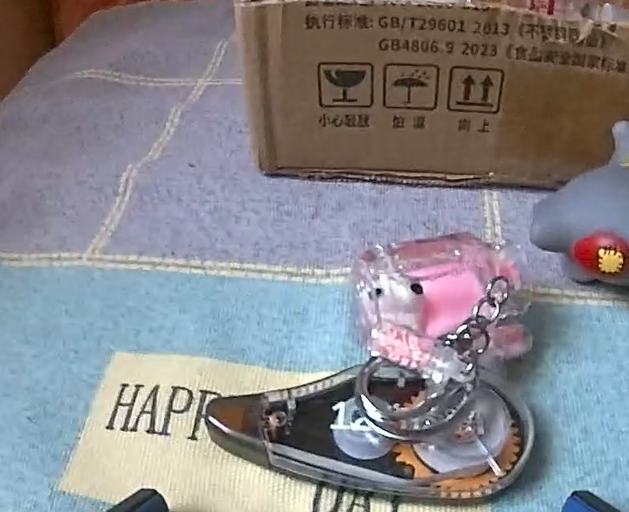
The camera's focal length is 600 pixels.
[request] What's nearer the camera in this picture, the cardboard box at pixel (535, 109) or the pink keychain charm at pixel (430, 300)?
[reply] The pink keychain charm is closest.
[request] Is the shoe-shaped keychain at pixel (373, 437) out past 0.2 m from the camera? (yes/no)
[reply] no
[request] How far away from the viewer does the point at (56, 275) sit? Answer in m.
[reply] Looks like 0.222 m.
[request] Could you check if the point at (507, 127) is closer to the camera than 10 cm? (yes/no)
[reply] no
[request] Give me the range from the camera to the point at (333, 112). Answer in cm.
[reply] Approximately 23.2 cm.
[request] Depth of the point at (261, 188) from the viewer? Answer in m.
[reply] I'd estimate 0.251 m.
